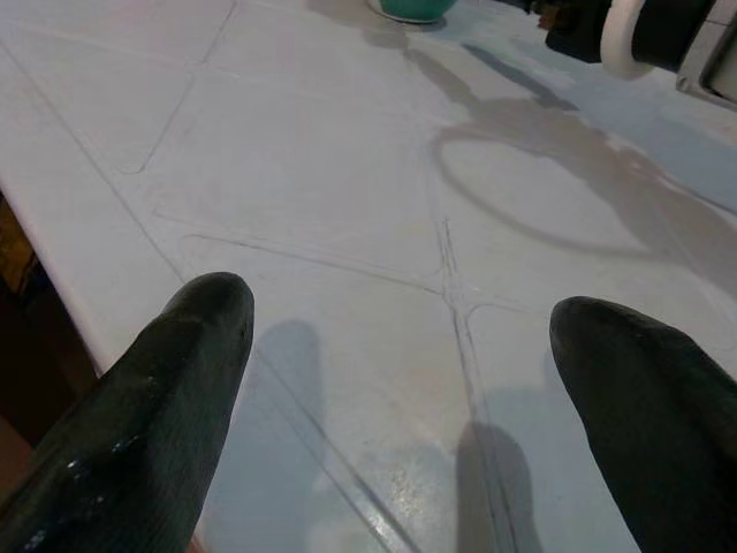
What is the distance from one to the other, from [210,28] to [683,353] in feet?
0.928

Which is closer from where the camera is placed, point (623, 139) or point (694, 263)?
point (694, 263)

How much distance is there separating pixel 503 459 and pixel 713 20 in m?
0.188

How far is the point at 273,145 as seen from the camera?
0.644 ft

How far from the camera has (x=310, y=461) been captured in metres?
0.111

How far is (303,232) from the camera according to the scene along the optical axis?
0.165 m

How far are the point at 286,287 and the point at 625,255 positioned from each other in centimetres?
13.8

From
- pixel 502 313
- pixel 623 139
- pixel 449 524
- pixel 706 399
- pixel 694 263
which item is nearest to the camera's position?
pixel 706 399

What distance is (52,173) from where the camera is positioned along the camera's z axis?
16.2cm

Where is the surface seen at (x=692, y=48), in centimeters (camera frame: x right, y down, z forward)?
(13.2, -9.6, 19.2)

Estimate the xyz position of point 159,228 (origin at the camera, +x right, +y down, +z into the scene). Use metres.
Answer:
(-0.070, -0.017, 0.153)

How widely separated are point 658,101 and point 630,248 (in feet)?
0.577

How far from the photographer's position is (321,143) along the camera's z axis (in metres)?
0.204

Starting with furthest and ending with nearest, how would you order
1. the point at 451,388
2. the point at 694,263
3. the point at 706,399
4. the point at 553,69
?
the point at 553,69 → the point at 694,263 → the point at 451,388 → the point at 706,399

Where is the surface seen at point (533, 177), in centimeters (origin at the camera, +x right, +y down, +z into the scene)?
(7.5, -4.7, 21.7)

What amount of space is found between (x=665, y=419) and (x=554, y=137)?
0.694 ft

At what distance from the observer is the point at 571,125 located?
262 mm

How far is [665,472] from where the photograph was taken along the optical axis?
0.066 meters

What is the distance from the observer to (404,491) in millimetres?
110

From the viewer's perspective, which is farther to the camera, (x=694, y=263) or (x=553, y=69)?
(x=553, y=69)

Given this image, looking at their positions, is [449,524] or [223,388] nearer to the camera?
[223,388]

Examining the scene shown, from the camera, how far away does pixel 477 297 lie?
15.8cm

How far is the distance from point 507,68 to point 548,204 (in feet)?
0.467
